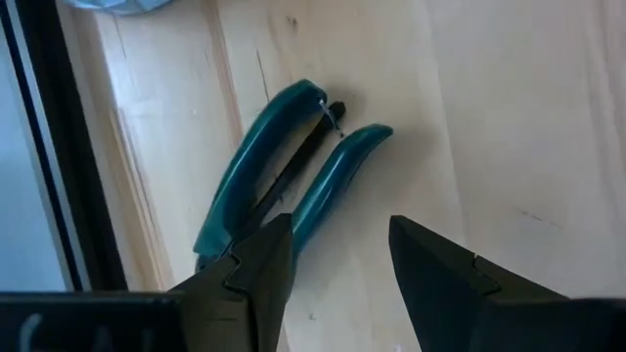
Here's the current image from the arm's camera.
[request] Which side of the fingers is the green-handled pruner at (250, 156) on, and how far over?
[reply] left: 3.8 cm
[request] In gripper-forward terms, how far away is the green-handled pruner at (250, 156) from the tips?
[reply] 3.7 cm
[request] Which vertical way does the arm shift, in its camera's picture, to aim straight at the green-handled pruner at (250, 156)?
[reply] up
